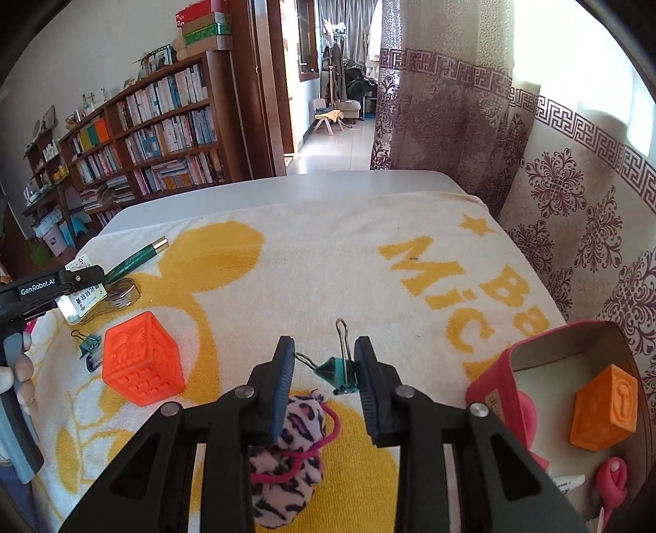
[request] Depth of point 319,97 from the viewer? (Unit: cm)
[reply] 302.4
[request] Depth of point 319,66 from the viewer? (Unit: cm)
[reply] 282.1
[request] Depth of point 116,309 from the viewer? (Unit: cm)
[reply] 23.3
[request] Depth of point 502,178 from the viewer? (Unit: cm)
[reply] 44.4
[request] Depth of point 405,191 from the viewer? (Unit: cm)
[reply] 38.8
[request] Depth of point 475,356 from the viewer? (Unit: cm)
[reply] 17.6
